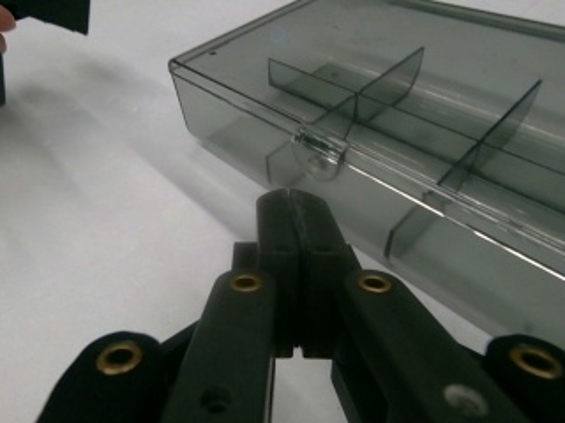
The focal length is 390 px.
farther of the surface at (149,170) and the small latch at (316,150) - The surface at (149,170).
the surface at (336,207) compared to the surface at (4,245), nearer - The surface at (336,207).
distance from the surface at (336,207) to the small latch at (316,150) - 2.4 centimeters.
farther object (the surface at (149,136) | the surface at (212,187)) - The surface at (149,136).
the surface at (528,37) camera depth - 17.8 centimeters.
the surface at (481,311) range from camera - 12.0 centimeters.
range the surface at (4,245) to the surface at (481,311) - 19.1 centimeters.
